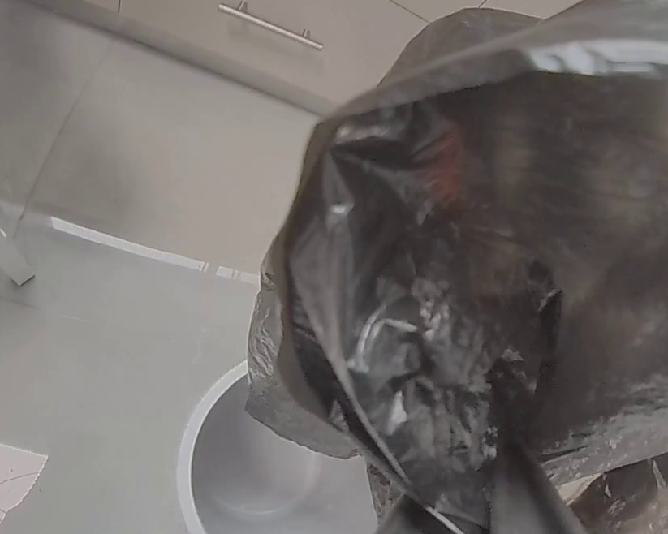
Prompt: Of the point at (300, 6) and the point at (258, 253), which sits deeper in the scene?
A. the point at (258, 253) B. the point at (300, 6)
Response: A. the point at (258, 253)

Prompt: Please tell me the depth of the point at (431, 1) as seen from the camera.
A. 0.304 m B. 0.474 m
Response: B. 0.474 m

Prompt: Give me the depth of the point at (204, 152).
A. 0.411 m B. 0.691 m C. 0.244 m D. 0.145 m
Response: B. 0.691 m

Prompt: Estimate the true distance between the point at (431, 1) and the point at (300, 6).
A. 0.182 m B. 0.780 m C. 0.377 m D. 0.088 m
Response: A. 0.182 m

